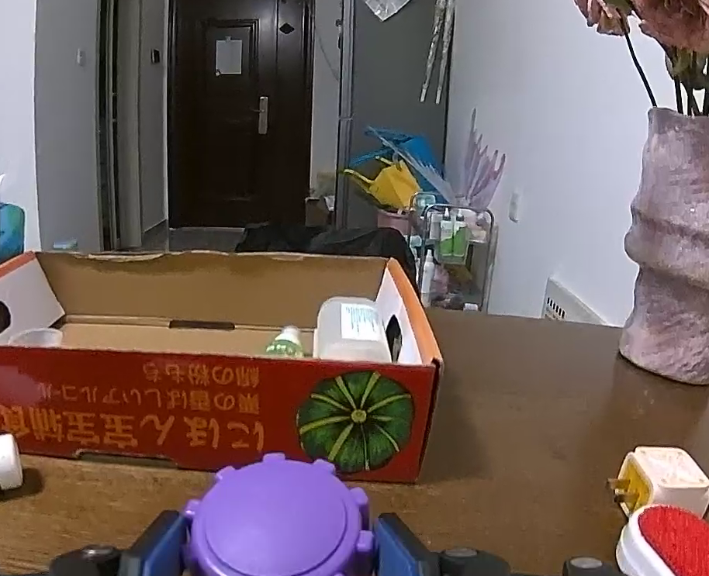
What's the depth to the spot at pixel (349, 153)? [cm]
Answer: roughly 300.2 centimetres
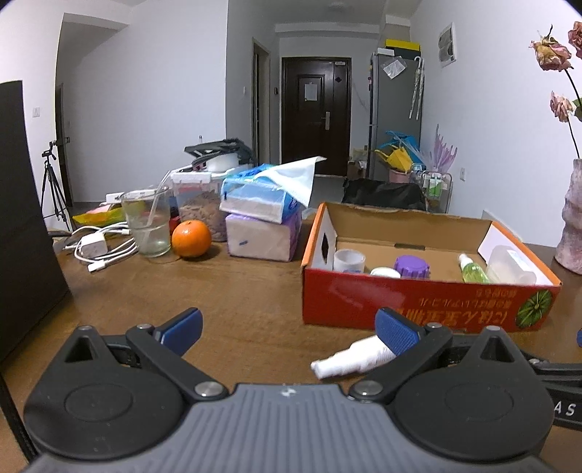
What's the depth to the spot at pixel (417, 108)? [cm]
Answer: roughly 244.3 centimetres
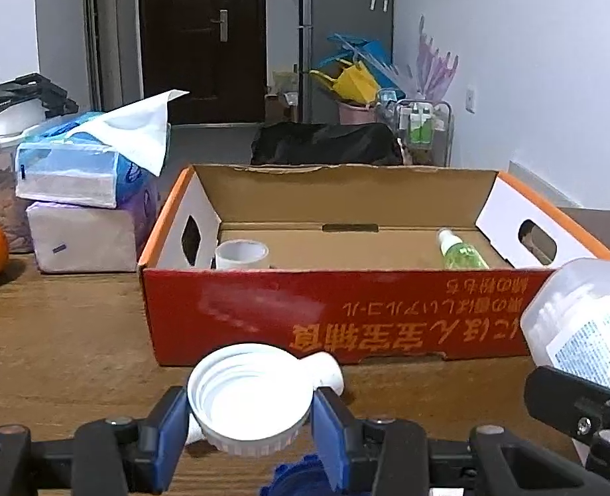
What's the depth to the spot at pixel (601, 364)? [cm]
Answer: roughly 13.7 centimetres
